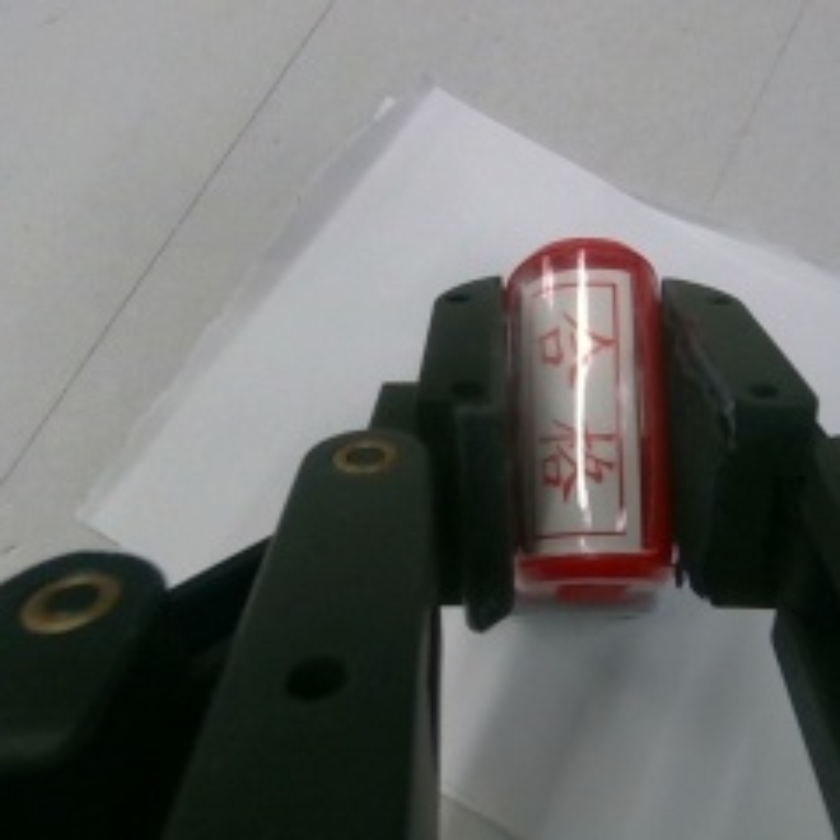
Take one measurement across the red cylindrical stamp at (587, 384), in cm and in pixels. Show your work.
True size ≈ 5.1 cm
Endpoints: (582, 239), (596, 603)
Size in pixels = √((596 − 582)² + (603 − 239)²) = 364 px
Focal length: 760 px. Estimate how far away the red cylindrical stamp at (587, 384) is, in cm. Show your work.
Distance from the camera = focal length × true size / size in pixels = 760 × 5.1 / 364 = 10.6 cm
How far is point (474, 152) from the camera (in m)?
0.15
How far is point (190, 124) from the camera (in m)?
0.15
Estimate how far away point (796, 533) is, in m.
0.08
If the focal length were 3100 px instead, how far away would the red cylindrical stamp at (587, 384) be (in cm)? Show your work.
Distance from the camera = focal length × true size / size in pixels = 3100 × 5.1 / 364 = 43.4 cm
